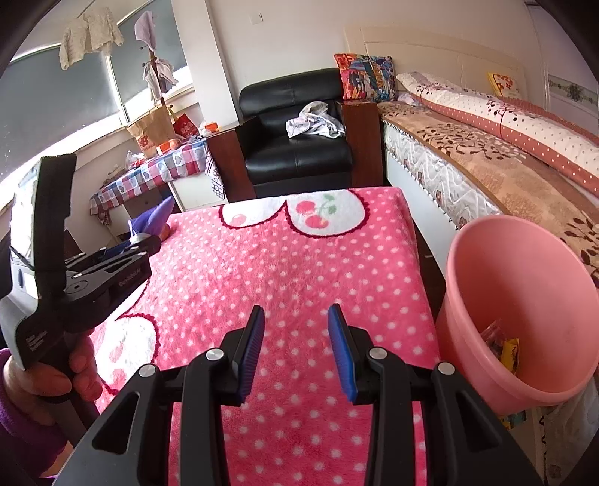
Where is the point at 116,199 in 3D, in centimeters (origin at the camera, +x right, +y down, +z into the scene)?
(-136.3, -40.6, 130.4)

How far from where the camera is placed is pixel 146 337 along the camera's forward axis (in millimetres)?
218

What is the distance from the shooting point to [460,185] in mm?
452

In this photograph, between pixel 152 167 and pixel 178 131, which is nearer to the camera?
pixel 152 167

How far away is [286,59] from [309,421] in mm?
1906

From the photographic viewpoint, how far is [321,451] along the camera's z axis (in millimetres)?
112

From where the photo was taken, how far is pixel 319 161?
1086mm

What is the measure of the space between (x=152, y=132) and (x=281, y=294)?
69.31 inches

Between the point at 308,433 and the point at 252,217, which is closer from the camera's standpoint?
the point at 308,433

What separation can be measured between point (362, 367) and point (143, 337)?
26.0 cm

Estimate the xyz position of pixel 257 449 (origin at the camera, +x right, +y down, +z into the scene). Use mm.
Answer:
(-29, 141, 119)

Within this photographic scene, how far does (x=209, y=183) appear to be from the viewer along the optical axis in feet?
4.164

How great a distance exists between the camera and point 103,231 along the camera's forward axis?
1458mm

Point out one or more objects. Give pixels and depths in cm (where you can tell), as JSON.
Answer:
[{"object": "blanket", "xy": [299, 269], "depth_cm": 25.7}, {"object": "pink bucket", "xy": [524, 299]}]

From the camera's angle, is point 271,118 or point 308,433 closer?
point 308,433

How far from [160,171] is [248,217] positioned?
1.230 metres

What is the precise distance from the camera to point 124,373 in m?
0.178

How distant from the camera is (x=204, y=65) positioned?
120.6 centimetres
